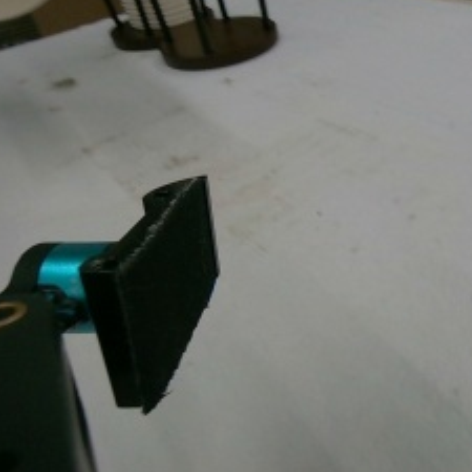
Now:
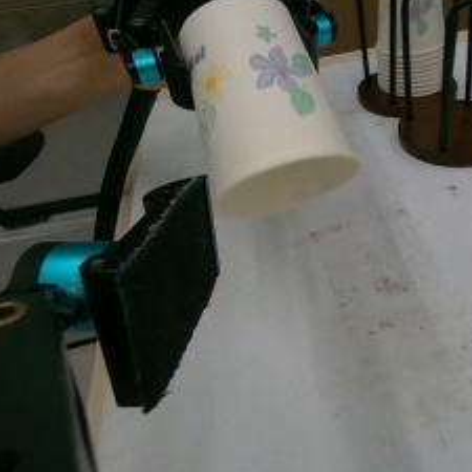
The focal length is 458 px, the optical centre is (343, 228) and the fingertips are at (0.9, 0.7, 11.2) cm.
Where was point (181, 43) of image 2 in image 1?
out of view
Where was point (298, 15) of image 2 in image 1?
out of view
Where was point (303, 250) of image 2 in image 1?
[76, 165]
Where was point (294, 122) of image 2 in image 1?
out of view
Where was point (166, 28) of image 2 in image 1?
out of view
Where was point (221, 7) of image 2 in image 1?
out of view
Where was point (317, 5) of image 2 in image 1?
out of view
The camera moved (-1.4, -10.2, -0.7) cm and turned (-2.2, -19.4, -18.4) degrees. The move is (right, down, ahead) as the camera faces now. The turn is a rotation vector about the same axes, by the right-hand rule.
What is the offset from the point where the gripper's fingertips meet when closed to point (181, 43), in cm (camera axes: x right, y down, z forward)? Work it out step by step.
Same point in image 1: out of view, so can't triangulate
Depth by eye ≈ 21.2 cm
Right of the camera = (x − centre x) × depth ÷ focal length = (181 − 343) × 21.2 ÷ 458 = -7.5 cm
Down from the camera = (y − centre y) × depth ÷ focal length = (43 − 228) × 21.2 ÷ 458 = -8.6 cm
Offset = (right, down, depth) − fingertips = (-7.5, -8.6, 21.2) − (0.9, 0.7, 11.2) = (-8.4, -9.3, 10.0) cm
If I closed now, would that point be between the fingertips? no
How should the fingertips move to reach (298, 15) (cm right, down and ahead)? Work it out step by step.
Same point in image 1: out of view, so can't triangulate
Depth by eye ≈ 24.0 cm
Right of the camera = (x − centre x) × depth ÷ focal length = (298 − 343) × 24.0 ÷ 458 = -2.4 cm
Down from the camera = (y − centre y) × depth ÷ focal length = (15 − 228) × 24.0 ÷ 458 = -11.2 cm
Offset = (right, down, depth) − fingertips = (-2.4, -11.2, 24.0) − (0.9, 0.7, 11.2) = (-3.3, -11.9, 12.8) cm
If I closed now, would that point be between the fingertips? no
